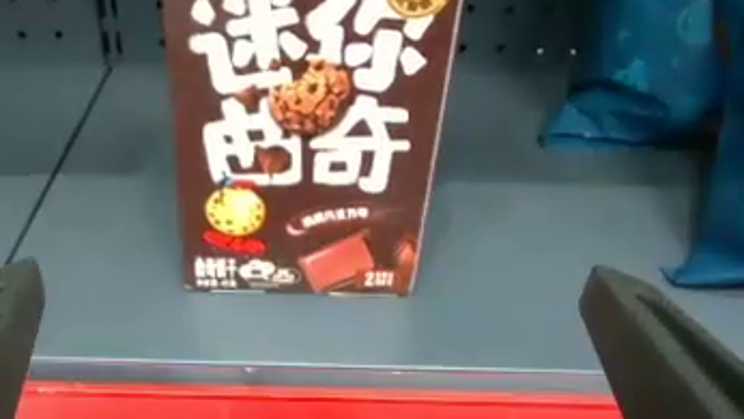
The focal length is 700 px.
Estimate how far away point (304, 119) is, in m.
0.249
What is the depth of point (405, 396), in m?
0.247
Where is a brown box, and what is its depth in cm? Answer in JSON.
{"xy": [310, 3], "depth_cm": 22.4}
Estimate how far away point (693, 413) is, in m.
0.094
